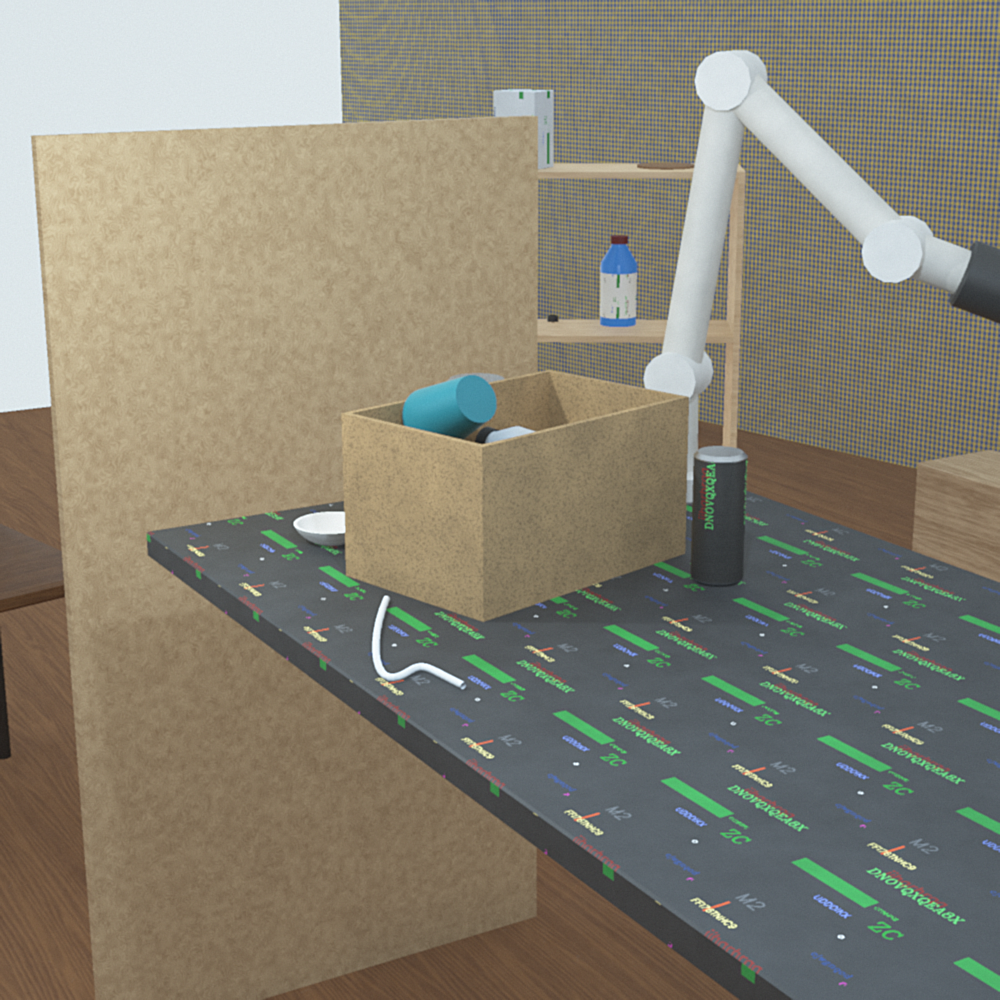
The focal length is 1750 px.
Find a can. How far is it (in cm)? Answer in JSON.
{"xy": [718, 516], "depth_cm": 172.7}
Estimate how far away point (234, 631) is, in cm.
234.8
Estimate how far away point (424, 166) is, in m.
2.33
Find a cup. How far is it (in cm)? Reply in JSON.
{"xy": [451, 407], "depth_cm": 173.7}
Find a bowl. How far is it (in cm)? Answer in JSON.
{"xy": [323, 528], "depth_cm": 193.1}
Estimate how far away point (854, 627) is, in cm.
163.6
